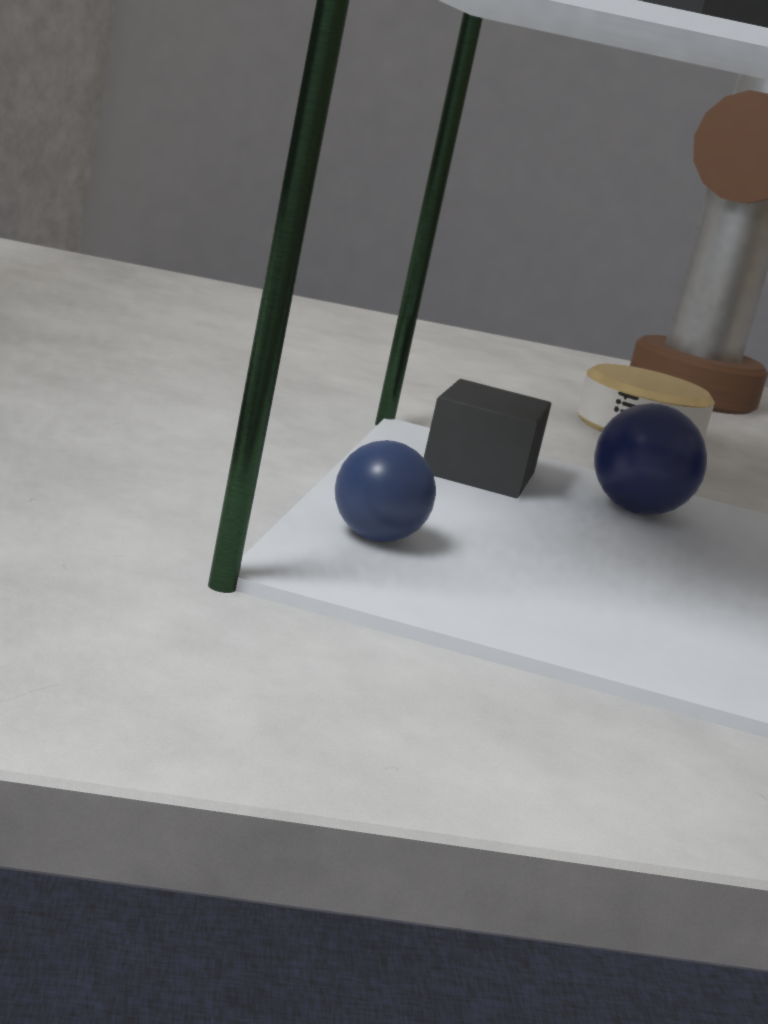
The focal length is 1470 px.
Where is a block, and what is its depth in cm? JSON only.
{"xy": [486, 437], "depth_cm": 72.8}
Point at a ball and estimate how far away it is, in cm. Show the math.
Location: (385, 491)
Endpoints: (349, 455), (420, 526)
Size in the image = √((420 - 349)² + (526 - 455)²) = 100 px
Real size ≈ 4.2 cm
Distance = focal length × real size / size in the image = 1470 × 4.2 / 100 = 61.7 cm
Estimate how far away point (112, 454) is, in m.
0.681
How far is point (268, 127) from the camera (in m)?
4.633
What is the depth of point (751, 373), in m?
1.090
